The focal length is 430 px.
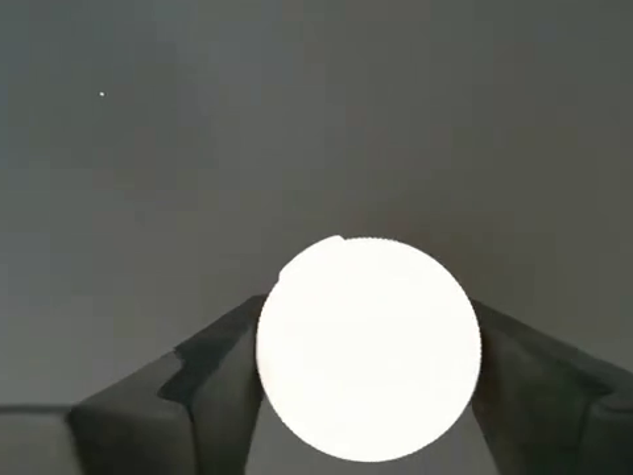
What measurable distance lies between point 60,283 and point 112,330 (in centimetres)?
2.8

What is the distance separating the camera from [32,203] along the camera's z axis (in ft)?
0.550

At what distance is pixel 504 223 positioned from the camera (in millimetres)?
141

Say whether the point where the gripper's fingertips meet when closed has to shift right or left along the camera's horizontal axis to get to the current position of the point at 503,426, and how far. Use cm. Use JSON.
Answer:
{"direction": "right", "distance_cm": 2.5}

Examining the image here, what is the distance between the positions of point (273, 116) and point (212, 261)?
57 mm

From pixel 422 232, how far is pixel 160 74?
4.39 inches

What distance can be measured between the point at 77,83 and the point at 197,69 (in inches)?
1.90

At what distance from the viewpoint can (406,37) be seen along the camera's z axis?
0.145 m

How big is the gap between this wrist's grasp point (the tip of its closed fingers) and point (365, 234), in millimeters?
45

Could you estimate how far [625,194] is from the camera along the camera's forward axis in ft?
0.444

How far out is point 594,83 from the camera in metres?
0.136

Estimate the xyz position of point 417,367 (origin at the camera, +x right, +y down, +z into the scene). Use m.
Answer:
(0.020, 0.026, 0.085)

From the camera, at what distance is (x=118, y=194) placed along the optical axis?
162 mm

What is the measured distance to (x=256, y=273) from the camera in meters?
0.154

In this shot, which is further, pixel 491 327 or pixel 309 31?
pixel 309 31

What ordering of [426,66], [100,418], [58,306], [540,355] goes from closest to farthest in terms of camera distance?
[100,418] < [540,355] < [426,66] < [58,306]

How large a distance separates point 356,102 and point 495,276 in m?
0.076

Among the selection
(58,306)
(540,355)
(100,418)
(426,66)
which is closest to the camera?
(100,418)

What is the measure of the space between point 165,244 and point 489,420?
0.122 meters

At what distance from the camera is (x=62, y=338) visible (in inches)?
6.54

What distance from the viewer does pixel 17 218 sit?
169 mm

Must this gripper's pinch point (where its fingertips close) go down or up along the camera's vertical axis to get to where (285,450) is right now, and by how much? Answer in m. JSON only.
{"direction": "down", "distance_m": 0.057}

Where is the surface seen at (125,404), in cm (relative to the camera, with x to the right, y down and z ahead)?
(-2.5, 2.2, 5.6)

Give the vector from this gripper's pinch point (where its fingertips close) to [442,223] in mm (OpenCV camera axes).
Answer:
(30, -25, 35)

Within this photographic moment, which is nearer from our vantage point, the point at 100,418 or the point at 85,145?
the point at 100,418

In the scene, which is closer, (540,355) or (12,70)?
(540,355)

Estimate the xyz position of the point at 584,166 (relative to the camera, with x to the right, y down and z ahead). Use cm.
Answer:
(8.8, -2.3, 13.7)
